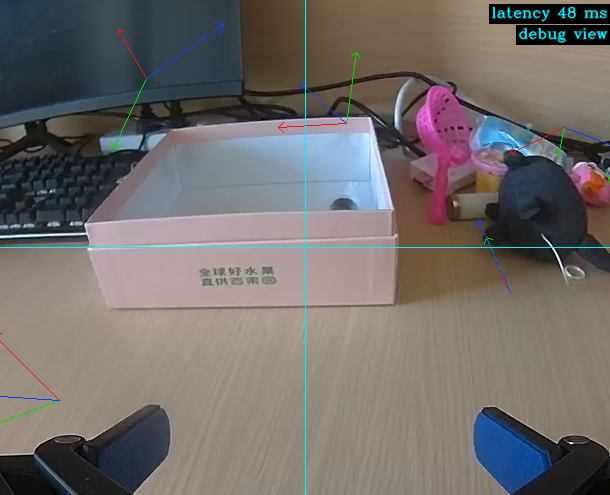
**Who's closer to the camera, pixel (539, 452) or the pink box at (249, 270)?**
pixel (539, 452)

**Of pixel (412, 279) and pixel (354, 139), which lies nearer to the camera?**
pixel (412, 279)

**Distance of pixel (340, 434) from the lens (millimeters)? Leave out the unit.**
225

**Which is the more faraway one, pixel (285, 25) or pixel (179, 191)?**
pixel (285, 25)

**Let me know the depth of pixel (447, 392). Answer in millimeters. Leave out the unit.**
242

